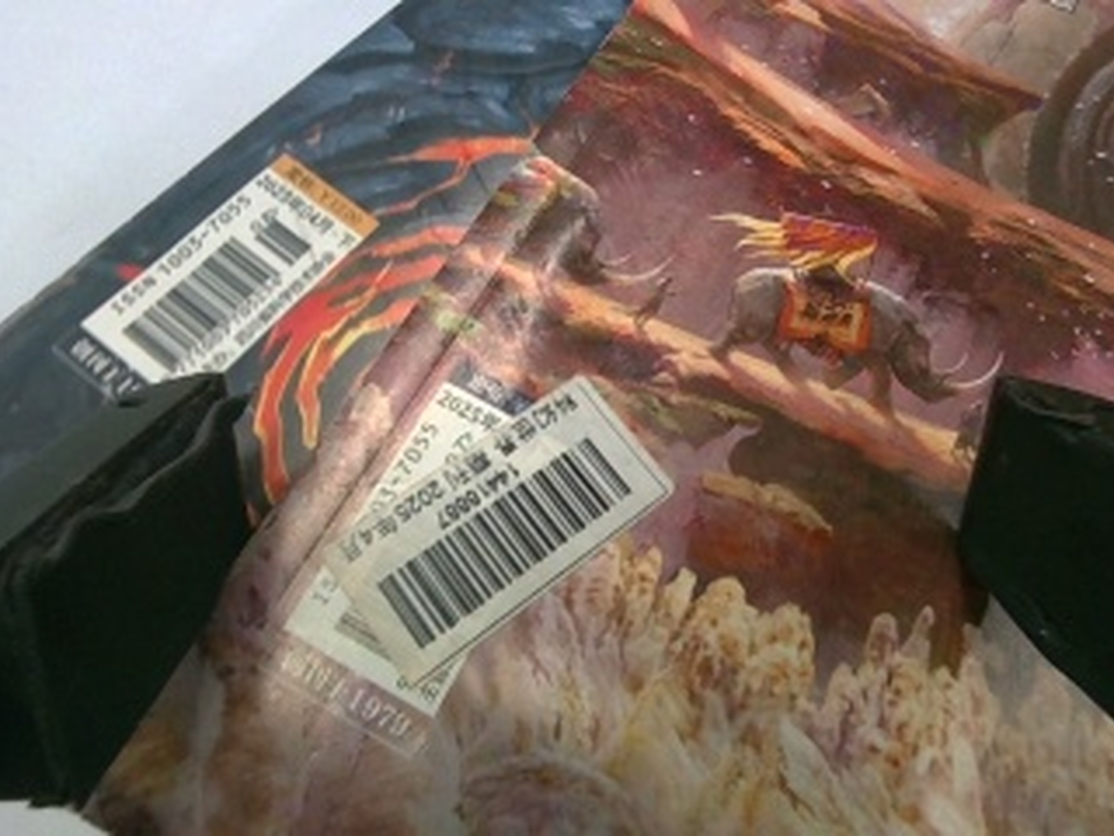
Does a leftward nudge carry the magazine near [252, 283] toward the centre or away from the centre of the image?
Away from the centre
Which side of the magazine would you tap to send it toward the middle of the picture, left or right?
Left
